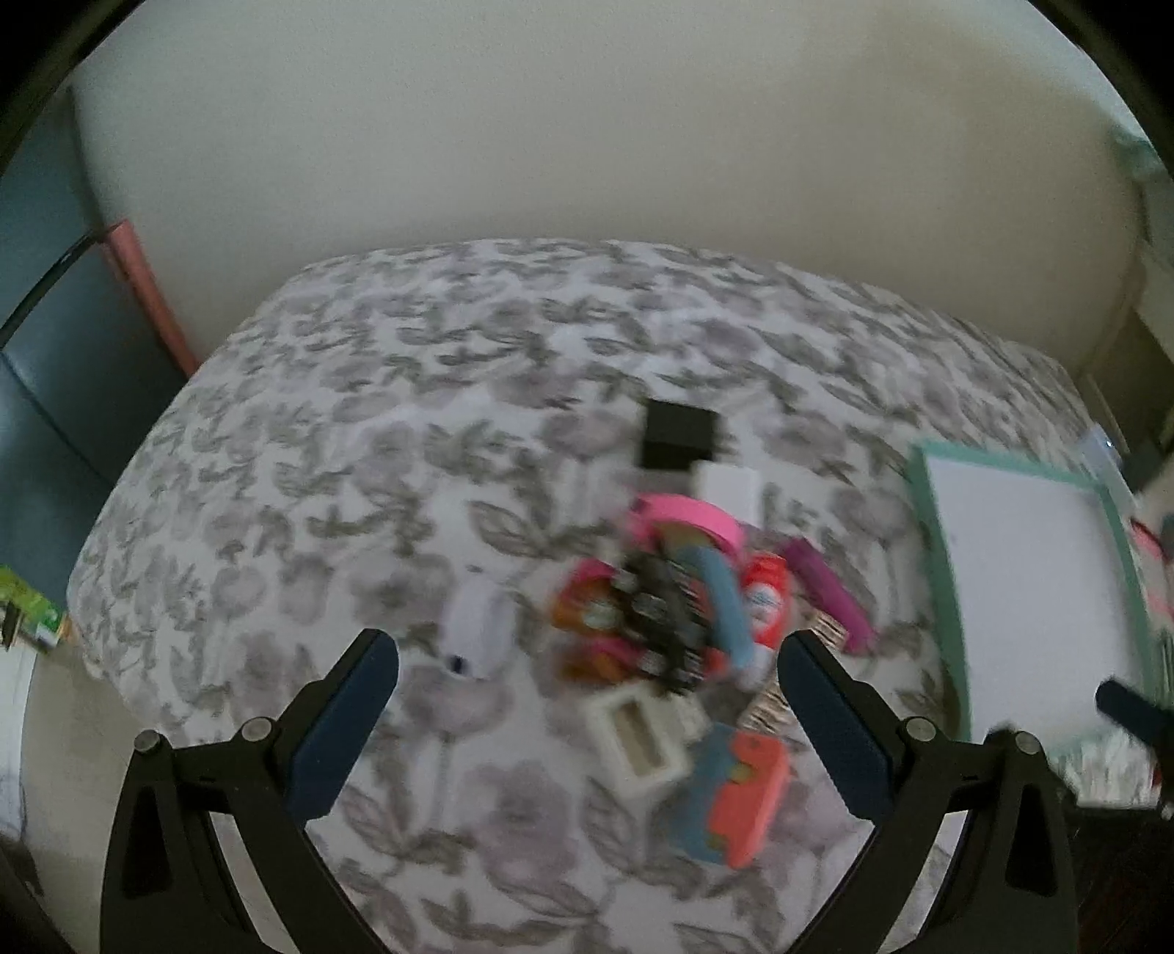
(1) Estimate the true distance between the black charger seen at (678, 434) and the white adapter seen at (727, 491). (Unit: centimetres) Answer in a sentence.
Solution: The straight-line distance between the black charger seen at (678, 434) and the white adapter seen at (727, 491) is 5.1 centimetres.
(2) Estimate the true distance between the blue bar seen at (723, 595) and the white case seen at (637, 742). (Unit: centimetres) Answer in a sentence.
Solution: The straight-line distance between the blue bar seen at (723, 595) and the white case seen at (637, 742) is 8.2 centimetres.
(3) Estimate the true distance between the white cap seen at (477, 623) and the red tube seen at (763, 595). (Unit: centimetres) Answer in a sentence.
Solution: The straight-line distance between the white cap seen at (477, 623) and the red tube seen at (763, 595) is 14.8 centimetres.
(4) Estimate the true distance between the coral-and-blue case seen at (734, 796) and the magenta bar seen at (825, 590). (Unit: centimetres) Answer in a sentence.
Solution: The straight-line distance between the coral-and-blue case seen at (734, 796) and the magenta bar seen at (825, 590) is 12.9 centimetres.
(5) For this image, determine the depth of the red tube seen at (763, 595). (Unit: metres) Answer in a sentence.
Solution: The distance from the camera to the red tube seen at (763, 595) is 0.226 metres.
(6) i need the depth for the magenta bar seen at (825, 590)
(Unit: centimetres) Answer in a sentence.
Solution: In camera coordinates, the magenta bar seen at (825, 590) has a depth of 23.3 centimetres.
